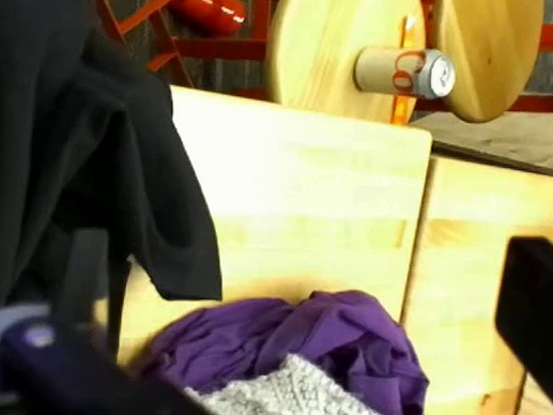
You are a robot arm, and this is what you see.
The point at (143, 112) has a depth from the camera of 0.389 meters.
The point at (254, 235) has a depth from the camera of 0.566 meters.
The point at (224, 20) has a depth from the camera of 1.721 meters.
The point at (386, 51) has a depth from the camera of 1.240 meters.
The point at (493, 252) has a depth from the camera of 0.860 meters.
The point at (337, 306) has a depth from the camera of 0.562 meters.
